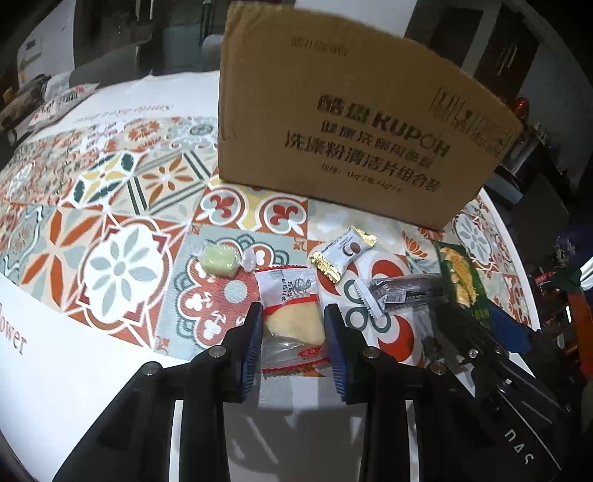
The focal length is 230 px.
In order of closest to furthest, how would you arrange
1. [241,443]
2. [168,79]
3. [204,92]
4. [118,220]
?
[241,443]
[118,220]
[204,92]
[168,79]

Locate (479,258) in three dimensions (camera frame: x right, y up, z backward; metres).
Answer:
(0.229, -0.007, -0.212)

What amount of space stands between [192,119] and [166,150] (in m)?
0.09

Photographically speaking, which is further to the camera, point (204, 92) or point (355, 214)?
point (204, 92)

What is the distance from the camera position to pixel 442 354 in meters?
0.14

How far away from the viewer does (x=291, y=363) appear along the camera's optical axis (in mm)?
115

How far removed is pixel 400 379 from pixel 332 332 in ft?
0.14

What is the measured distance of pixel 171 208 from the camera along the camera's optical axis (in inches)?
6.60

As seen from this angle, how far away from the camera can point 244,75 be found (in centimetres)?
10.7

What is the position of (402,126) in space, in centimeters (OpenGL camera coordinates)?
(7.4, 8.5, -12.5)

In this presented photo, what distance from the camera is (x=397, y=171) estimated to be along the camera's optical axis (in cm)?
15.8

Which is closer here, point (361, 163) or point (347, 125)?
point (347, 125)

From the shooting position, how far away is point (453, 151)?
13.0 centimetres

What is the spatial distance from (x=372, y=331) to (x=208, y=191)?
0.17m

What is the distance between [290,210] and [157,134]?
0.688ft

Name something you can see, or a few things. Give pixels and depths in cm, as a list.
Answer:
- dark bar wrapper (404, 291): 14.5 cm
- red-and-white cake packet (291, 319): 12.1 cm
- green wrapped sweet (219, 260): 14.0 cm
- gold-edged white sachet (343, 254): 16.0 cm
- patterned tabletop (122, 208): 15.8 cm

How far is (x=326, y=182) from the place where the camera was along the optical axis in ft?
0.59

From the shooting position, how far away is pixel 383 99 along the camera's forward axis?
0.11 meters
